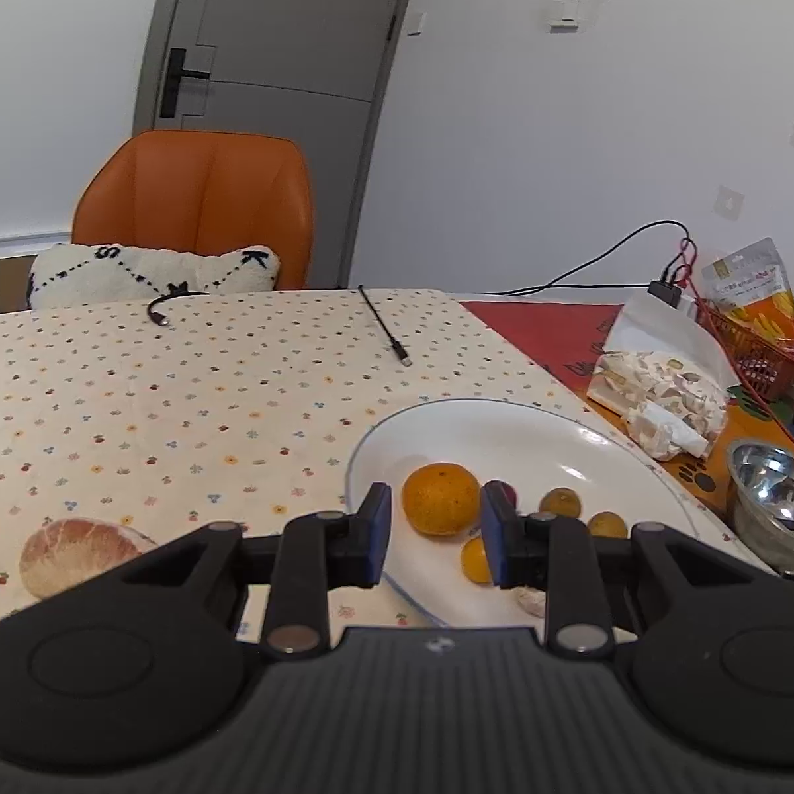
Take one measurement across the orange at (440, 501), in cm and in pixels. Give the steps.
True span ≈ 4.0 cm
Edge pixels: (440, 462), (440, 537)
Apparent span = 537 - 462 = 75 px
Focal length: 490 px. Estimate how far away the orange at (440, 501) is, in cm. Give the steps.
Distance from the camera = focal length * true span / apparent span = 490 * 4.0 / 75 = 26.1 cm
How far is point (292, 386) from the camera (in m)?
0.37
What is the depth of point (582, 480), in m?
0.32
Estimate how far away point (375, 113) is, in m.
1.64
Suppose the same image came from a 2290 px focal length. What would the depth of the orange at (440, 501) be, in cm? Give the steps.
Distance from the camera = focal length * true span / apparent span = 2290 * 4.0 / 75 = 122.1 cm
